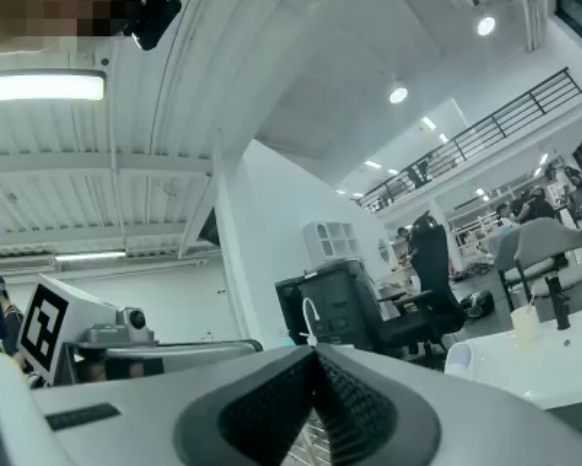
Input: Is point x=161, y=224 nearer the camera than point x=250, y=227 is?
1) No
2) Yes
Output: 1
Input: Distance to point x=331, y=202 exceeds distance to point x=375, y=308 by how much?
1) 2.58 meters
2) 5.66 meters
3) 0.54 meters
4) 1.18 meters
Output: 1
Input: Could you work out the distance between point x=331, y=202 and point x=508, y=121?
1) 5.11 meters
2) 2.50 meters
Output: 1
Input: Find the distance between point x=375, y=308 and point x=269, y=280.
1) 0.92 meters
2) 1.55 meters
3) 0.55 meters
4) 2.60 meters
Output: 1
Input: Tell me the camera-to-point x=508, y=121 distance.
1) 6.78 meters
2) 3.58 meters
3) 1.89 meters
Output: 2
